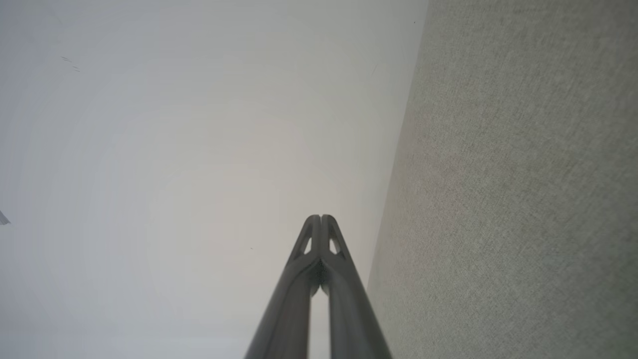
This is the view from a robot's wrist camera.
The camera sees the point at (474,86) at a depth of 7.1 in.
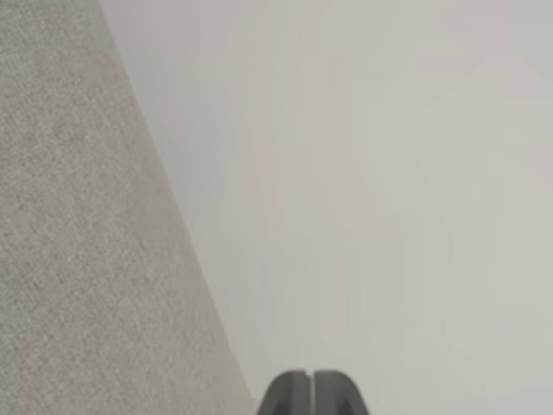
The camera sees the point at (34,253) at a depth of 10.4 in.
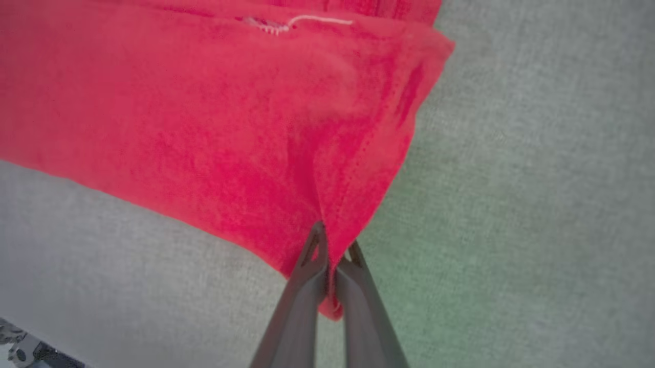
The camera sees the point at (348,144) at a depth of 4.0 in.
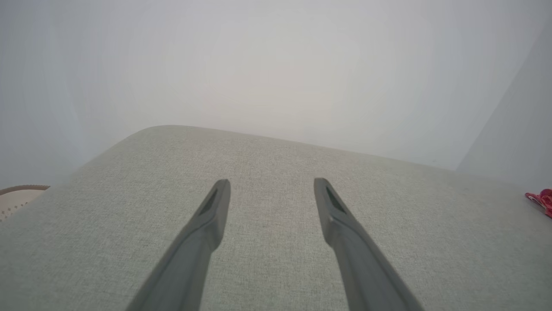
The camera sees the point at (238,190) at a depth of 12.3 in.
